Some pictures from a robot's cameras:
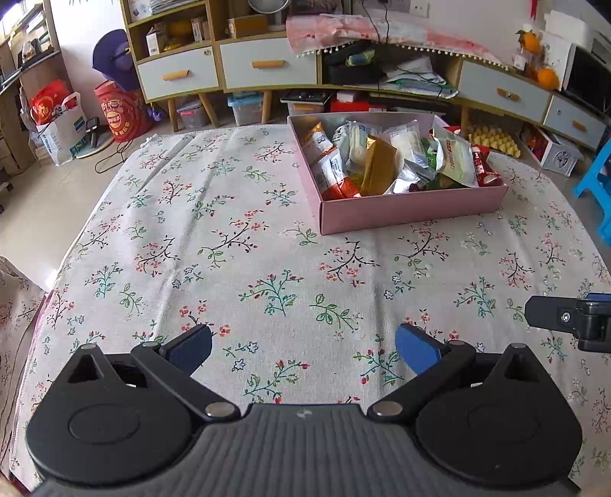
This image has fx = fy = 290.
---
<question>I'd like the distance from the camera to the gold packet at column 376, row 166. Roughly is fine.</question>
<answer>0.29 m.</answer>
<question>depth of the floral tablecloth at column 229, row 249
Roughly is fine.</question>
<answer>0.29 m.</answer>
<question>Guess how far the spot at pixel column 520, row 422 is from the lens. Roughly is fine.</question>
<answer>0.04 m.</answer>
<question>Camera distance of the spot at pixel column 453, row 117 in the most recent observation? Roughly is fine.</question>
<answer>1.06 m.</answer>
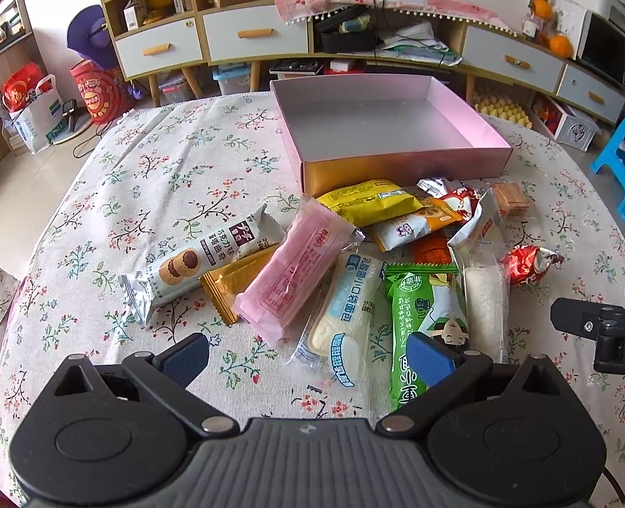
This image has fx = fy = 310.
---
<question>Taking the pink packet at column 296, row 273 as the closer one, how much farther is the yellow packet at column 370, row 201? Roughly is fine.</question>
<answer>0.04 m.</answer>
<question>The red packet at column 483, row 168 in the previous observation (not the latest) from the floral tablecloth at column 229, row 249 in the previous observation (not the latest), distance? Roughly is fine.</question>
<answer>0.32 m.</answer>
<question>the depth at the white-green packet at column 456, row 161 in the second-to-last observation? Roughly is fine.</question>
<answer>0.29 m.</answer>
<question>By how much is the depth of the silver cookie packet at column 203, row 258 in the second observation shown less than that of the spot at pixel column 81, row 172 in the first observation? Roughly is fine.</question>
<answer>0.87 m.</answer>
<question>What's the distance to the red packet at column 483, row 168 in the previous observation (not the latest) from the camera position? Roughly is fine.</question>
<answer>0.29 m.</answer>
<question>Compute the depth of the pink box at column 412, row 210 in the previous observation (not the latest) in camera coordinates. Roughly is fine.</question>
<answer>0.29 m.</answer>
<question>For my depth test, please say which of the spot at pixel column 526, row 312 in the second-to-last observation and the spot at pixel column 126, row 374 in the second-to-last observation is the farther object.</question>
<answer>The spot at pixel column 526, row 312 in the second-to-last observation.</answer>
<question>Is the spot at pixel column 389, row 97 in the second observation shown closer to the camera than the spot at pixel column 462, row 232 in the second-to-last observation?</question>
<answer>No.</answer>
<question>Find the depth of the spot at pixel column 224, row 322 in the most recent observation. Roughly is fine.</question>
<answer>0.22 m.</answer>
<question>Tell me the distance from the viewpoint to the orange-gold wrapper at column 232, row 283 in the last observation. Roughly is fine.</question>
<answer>0.22 m.</answer>
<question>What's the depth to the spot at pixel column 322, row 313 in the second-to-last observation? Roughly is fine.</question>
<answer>0.24 m.</answer>
